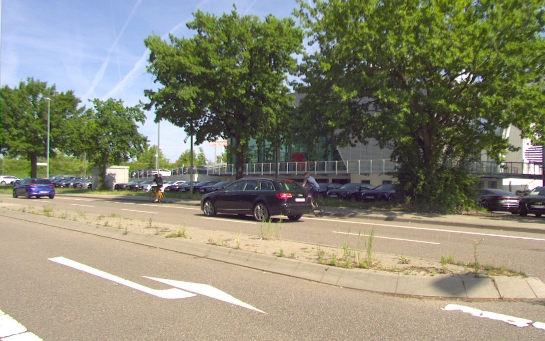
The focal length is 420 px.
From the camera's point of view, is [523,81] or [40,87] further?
[40,87]

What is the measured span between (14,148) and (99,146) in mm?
15081

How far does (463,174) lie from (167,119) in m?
16.1

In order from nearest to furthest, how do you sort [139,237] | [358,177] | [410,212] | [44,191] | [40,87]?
[139,237] < [410,212] < [44,191] < [358,177] < [40,87]

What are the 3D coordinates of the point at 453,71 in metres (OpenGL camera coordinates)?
(8.55, 4.54, -19.31)

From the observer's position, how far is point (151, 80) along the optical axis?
2632 centimetres

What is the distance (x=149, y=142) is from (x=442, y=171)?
29.7 m

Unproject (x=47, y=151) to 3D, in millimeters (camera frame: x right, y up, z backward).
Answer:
(-27724, 2347, -54147)

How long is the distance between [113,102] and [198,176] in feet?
77.2

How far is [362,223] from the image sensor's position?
48.5 feet

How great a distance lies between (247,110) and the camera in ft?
86.3

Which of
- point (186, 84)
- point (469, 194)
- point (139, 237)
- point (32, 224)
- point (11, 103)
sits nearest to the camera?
point (139, 237)

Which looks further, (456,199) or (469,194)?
(469,194)

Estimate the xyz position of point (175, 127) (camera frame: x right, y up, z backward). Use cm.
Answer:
(-539, 237, -2419)

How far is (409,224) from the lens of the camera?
15.1 m

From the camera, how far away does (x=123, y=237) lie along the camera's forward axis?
9.31m

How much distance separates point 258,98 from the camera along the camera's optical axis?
27.0m

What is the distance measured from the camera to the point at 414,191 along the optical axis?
19.1 metres

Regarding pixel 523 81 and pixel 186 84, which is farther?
pixel 186 84

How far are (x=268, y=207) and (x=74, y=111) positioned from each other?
5274cm

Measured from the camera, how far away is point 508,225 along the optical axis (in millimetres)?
13197

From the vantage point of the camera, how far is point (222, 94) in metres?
27.3

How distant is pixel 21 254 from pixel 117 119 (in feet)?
115
